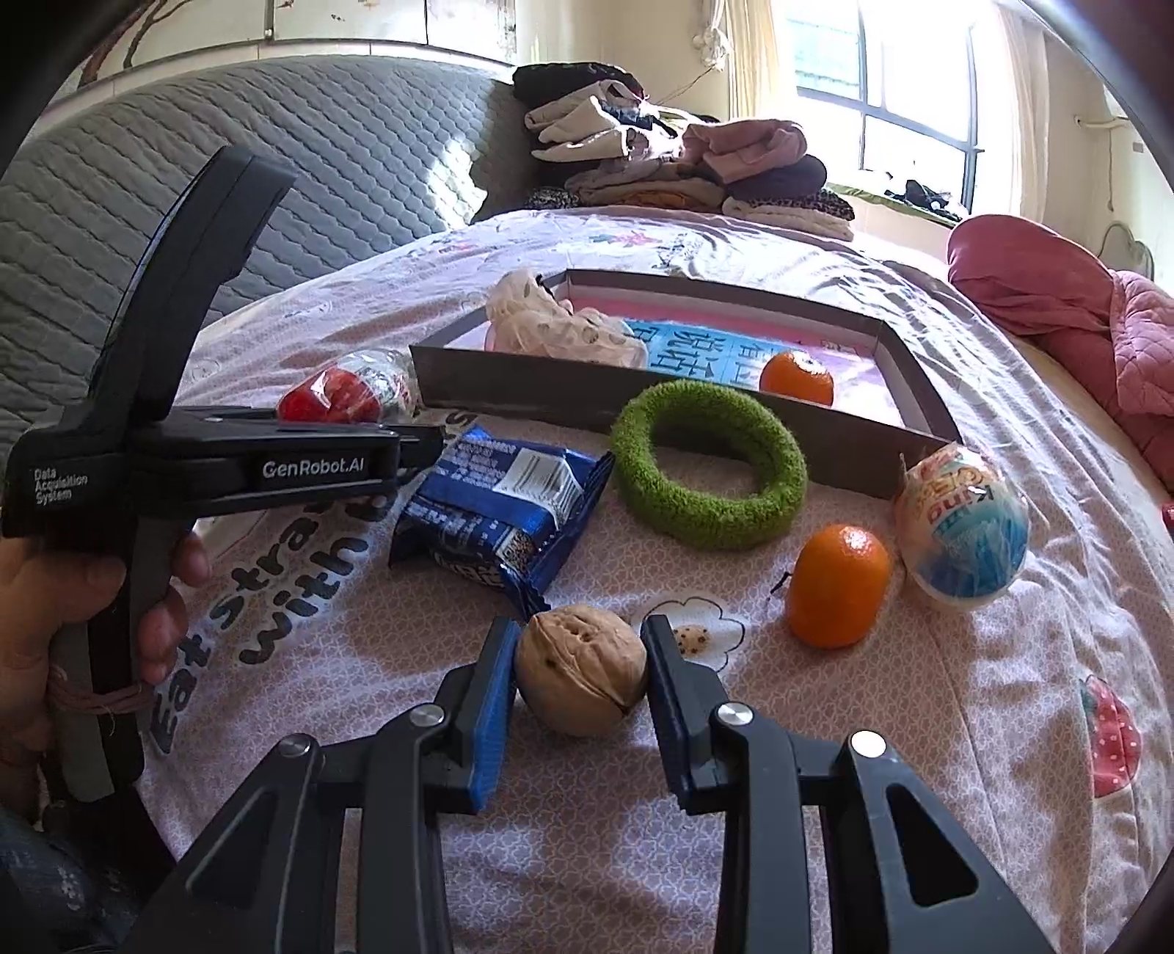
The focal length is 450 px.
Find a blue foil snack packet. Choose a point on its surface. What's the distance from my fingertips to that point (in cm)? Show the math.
Where the fingertips would meet: pixel (586, 637), depth: about 12.9 cm
Blue foil snack packet: pixel (499, 511), depth: about 14.1 cm
Ahead = object depth - fingertip depth = 14.1 - 12.9 = 1.2 cm
Right of the fingertips: about -2.7 cm
Down from the fingertips: about -3.7 cm
Total distance = sqrt(ahead^2 + right^2 + down^2) = sqrt(1.2^2 + (-2.7)^2 + (-3.7)^2) = 4.7 cm
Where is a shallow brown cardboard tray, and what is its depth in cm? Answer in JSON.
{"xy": [850, 452], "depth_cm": 17.3}
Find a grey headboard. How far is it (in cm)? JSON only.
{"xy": [397, 147], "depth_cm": 70.8}
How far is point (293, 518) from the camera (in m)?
0.18
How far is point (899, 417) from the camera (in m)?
0.22
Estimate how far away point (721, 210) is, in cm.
103.6
